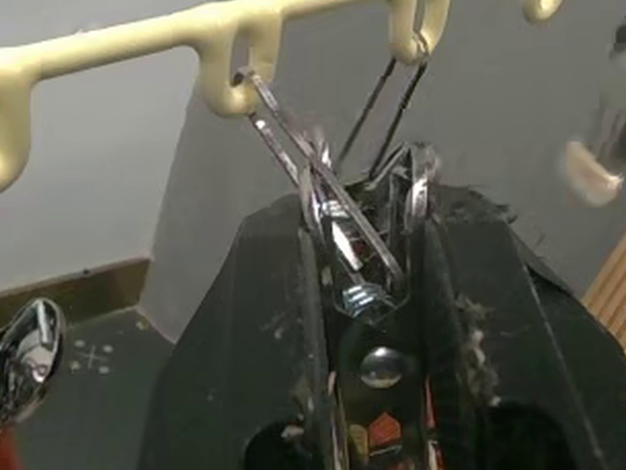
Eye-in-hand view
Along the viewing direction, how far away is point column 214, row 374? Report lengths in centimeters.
7.1cm
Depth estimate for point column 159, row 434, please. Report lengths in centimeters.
6.8cm
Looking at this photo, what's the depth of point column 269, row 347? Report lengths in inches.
2.9in
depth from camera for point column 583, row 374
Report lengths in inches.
2.7in
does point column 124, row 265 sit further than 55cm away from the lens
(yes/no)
yes
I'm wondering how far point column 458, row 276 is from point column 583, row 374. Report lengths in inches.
0.6in
